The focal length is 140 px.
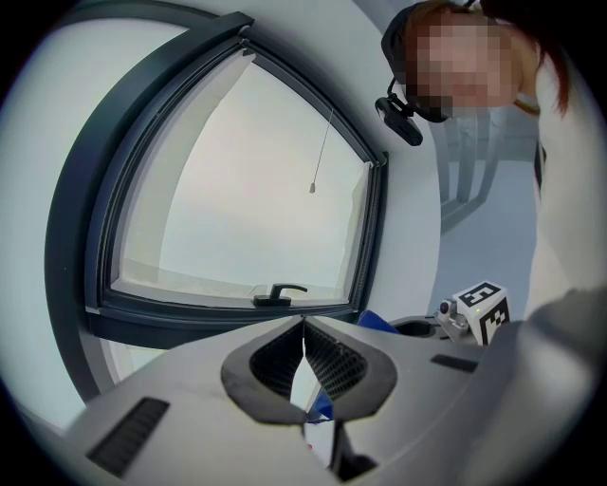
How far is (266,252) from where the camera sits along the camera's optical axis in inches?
15.62

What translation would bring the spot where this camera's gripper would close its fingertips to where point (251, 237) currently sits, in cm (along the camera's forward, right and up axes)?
(25.5, -14.2, 7.0)

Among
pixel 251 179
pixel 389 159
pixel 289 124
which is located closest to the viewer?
pixel 251 179

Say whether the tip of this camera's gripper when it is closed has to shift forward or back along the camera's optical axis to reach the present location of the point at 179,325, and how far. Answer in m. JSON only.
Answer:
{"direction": "forward", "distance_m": 0.091}

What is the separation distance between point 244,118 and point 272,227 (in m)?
0.327

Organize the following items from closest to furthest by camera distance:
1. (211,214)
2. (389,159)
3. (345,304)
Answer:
(211,214), (345,304), (389,159)

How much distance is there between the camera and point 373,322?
163mm

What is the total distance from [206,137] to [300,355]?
0.447m

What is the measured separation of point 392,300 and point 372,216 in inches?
15.25

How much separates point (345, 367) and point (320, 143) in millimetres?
624

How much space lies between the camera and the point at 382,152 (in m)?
0.685

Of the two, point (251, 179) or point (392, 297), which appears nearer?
point (251, 179)

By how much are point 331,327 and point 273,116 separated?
543 mm

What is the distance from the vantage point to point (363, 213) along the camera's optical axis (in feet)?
2.176

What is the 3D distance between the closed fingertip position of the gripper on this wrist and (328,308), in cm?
44.5

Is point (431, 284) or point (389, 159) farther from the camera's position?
point (389, 159)

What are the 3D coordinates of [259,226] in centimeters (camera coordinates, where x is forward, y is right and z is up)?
(37.5, -11.7, 4.8)

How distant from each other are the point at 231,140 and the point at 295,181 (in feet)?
0.717

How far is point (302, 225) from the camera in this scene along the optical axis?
1.530 feet

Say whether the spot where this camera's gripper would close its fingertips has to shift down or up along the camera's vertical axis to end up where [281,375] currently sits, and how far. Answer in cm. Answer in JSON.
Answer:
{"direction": "down", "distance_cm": 3.2}

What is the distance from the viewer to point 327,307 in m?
0.502

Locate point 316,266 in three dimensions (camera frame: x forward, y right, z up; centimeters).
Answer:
(52.5, 5.0, -8.2)

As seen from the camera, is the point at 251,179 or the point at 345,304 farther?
the point at 345,304

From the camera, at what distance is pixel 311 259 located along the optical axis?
0.507m

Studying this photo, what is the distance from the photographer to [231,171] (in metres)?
0.313

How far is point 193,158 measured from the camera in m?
0.253

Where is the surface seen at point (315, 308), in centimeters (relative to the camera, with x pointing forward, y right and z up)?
(45.7, 4.2, -21.8)
